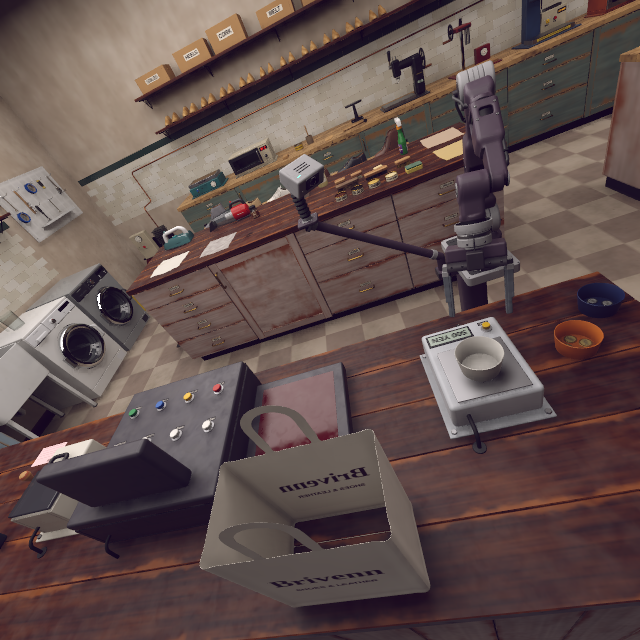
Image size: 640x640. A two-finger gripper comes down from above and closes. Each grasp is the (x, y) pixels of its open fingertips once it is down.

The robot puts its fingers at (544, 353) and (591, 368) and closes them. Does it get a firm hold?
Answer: No

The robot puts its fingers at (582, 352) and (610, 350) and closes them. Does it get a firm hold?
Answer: No

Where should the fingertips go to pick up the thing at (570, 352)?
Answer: [[551, 344], [597, 358]]

